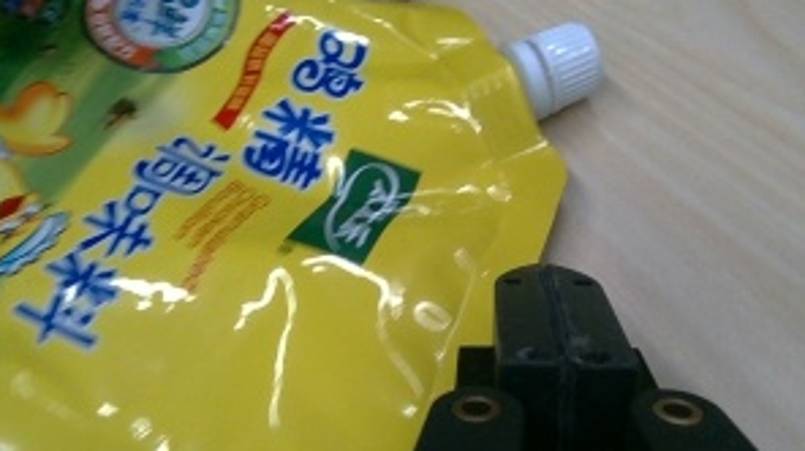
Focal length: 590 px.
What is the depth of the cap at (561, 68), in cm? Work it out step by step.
Real span ~ 2.0 cm
Edges: (543, 31), (577, 102)
Apparent span = sqrt((577 - 543)**2 + (102 - 31)**2) = 79 px
Distance = focal length * real span / apparent span = 590 * 2.0 / 79 = 14.9 cm
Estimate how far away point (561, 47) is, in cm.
14.9
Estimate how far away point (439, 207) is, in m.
0.139
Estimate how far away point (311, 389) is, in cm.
12.3
